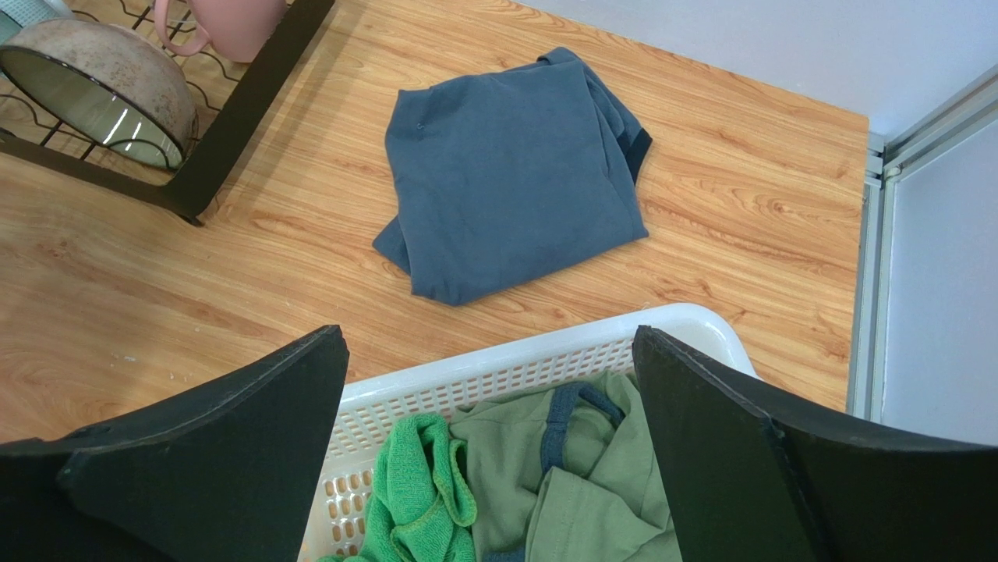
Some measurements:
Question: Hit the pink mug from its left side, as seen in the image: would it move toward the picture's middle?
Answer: Yes

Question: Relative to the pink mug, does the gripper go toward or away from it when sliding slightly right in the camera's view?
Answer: Away from

